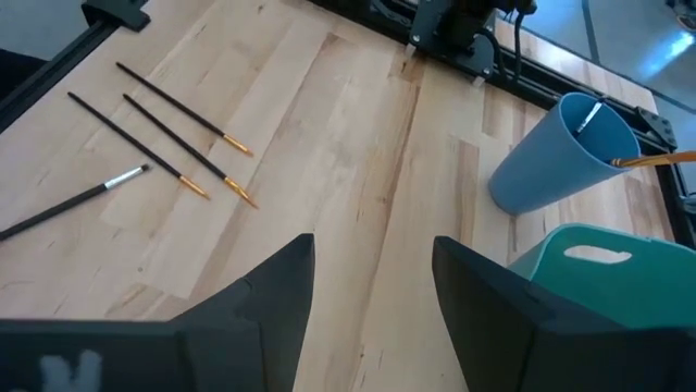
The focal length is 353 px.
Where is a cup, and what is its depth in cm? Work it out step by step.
Location: (556, 164)
Edge pixels: (529, 133), (587, 187)
Apparent span = sqrt((587 - 529)**2 + (187 - 133)**2) = 79 px
True span ~ 7.2 cm
Depth = focal length * true span / apparent span = 353 * 7.2 / 79 = 32.2 cm
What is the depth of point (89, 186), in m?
0.286
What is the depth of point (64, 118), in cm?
30.6
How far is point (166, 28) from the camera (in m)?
0.388
